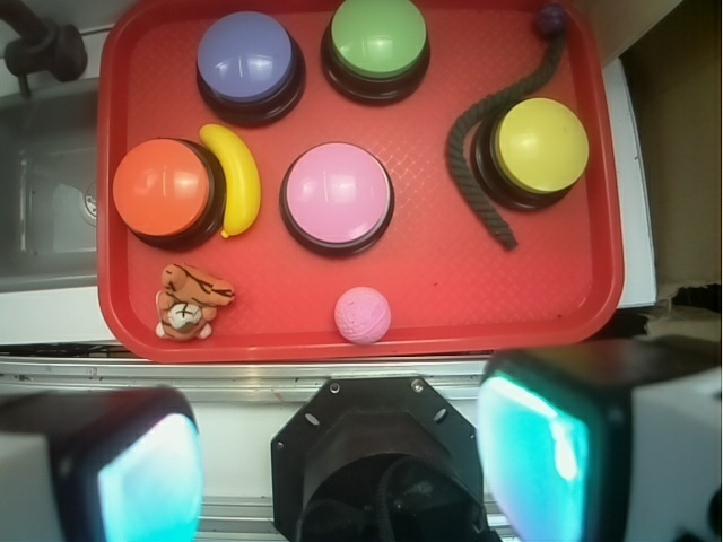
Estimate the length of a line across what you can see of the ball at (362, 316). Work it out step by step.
True size ~ 4.0 cm
Endpoints: (362, 287), (362, 344)
Size in pixels = 344 - 287 = 57 px
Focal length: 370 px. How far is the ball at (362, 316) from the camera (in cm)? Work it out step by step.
Depth = focal length * true size / size in pixels = 370 * 4.0 / 57 = 26.0 cm
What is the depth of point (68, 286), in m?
0.292
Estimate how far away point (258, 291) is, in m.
0.288
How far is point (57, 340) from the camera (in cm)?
28.9
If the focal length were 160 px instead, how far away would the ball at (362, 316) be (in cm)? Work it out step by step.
Depth = focal length * true size / size in pixels = 160 * 4.0 / 57 = 11.2 cm
